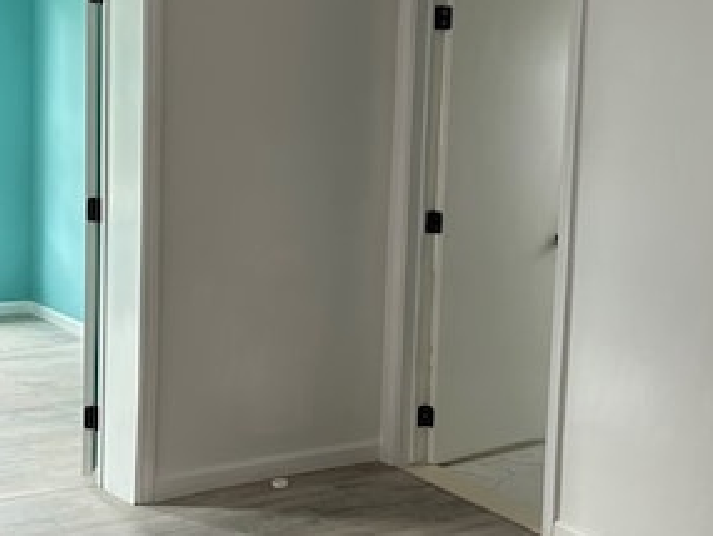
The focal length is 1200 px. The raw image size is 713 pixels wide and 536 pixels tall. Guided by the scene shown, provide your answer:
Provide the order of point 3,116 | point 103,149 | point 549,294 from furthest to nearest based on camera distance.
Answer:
point 3,116 → point 549,294 → point 103,149

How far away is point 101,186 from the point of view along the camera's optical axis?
14.2ft

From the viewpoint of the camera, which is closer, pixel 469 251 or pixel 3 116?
pixel 469 251

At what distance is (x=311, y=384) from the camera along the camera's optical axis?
180 inches

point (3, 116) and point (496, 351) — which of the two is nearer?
point (496, 351)

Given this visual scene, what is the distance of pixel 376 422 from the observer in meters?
4.79

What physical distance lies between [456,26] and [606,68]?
0.98 metres

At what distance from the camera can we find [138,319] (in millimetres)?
4129

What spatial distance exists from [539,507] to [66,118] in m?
4.06

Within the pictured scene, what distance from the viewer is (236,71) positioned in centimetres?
421

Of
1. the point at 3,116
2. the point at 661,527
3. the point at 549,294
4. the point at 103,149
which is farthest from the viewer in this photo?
the point at 3,116

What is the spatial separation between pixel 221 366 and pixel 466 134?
51.2 inches

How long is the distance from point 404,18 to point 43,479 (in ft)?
7.19

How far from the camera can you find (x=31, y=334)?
7.10m

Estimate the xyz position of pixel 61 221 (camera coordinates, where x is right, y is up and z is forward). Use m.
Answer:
(-1.79, 0.28, 7.26)

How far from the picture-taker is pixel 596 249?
3784mm

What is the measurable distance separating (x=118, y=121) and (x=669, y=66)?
6.12 ft

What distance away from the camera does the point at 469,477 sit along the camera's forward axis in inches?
184

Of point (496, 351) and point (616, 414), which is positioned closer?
point (616, 414)

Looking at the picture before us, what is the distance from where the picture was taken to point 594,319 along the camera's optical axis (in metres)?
3.81

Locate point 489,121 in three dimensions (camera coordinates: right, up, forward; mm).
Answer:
(520, 574, 4695)

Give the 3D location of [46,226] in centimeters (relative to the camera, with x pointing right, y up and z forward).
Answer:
(-194, 26, 747)

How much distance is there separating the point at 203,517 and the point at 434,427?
3.55 feet
